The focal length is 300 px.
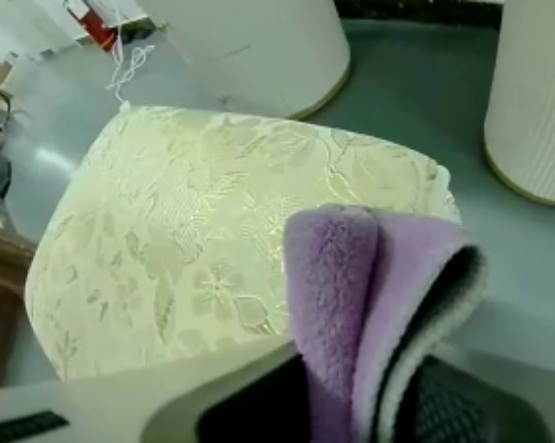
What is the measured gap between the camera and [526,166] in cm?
36.7

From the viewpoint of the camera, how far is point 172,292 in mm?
168

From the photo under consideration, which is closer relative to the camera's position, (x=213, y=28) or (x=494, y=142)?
(x=494, y=142)

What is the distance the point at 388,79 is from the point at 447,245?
745 millimetres

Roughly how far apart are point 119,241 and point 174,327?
0.083 meters

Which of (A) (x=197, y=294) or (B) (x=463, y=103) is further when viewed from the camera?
(B) (x=463, y=103)

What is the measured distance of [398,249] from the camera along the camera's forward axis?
0.078 meters

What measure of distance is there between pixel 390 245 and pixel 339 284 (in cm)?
1.8

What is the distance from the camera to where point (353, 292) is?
3.14 inches

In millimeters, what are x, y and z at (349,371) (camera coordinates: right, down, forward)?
(19, 44, 82)

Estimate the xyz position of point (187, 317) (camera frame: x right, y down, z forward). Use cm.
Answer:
(-4.8, 5.1, 15.8)

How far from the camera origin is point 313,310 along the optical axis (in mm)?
82

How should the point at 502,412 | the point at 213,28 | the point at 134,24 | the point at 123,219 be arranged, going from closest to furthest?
the point at 502,412, the point at 123,219, the point at 213,28, the point at 134,24

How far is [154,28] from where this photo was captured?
1.502 meters

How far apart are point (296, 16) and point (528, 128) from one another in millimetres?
481

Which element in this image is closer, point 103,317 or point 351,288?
point 351,288

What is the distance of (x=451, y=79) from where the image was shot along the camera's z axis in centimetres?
58.8

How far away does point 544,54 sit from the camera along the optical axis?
0.702 ft

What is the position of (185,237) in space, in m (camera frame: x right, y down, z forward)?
(-0.053, 0.010, 0.177)

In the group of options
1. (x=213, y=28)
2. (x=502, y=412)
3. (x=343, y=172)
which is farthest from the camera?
(x=213, y=28)

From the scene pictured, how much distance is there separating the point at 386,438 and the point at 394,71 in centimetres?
79.6

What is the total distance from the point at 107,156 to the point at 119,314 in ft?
0.494

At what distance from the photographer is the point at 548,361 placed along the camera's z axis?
1.099ft
